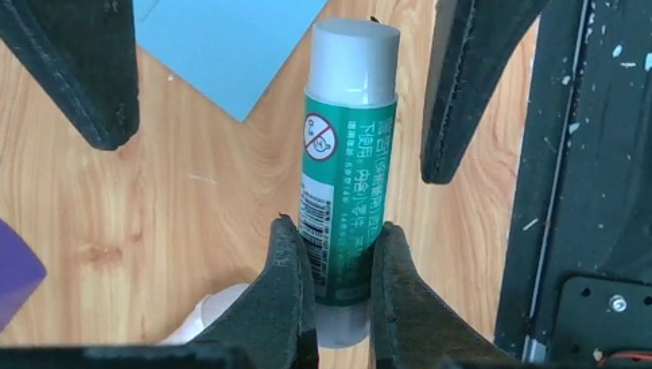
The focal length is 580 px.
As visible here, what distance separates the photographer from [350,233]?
12.3 cm

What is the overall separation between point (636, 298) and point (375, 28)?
0.341m

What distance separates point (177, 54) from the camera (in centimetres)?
39.1

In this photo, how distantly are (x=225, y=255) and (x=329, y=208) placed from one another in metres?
0.307

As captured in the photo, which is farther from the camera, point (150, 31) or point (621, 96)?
point (150, 31)

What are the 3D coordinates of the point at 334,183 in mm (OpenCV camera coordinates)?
(2, 0, 119)

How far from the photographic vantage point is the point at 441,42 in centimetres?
9.3

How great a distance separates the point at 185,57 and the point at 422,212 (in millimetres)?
189

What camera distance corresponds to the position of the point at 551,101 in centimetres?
36.6

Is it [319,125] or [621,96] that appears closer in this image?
[319,125]

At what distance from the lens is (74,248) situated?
0.433m

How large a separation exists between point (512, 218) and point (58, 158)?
12.57 inches

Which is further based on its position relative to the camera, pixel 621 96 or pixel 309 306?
pixel 621 96

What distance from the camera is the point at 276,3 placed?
0.375 metres

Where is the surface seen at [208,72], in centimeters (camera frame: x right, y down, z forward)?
(-7.8, -7.5, 39.0)

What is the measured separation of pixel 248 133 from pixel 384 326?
0.323 meters

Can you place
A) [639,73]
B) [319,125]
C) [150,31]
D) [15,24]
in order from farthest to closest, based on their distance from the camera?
[150,31] → [639,73] → [319,125] → [15,24]

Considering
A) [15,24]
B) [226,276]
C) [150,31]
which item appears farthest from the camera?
[226,276]

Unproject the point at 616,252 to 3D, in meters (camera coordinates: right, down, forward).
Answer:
(0.190, 0.044, 0.372)

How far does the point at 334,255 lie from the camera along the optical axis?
123 millimetres

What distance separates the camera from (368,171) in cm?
11.8

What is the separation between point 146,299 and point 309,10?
237mm

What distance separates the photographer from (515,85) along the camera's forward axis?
0.364 metres
